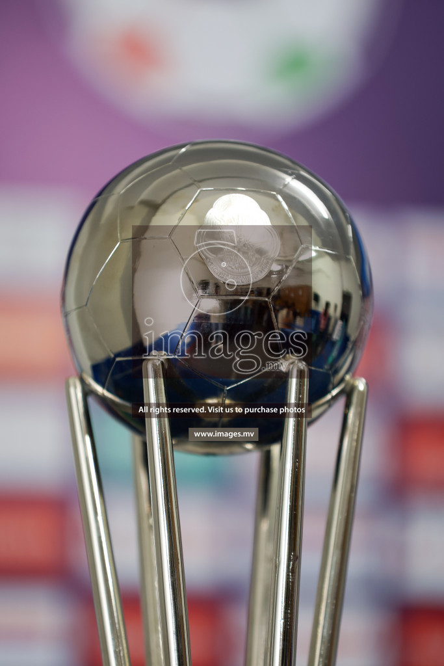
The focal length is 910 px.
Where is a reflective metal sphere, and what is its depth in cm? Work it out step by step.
Position in the image: (216, 285)
Endpoints: (64, 293), (370, 279)
Size in pixels = sqrt((370 - 64)^2 + (293 - 279)^2) = 306 px
Real size ≈ 16.0 cm
Distance from the camera = focal length * real size / size in pixels = 910 * 16.0 / 306 = 47.6 cm
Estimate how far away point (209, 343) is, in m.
0.462
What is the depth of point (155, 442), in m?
0.476
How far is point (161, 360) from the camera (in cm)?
46.9
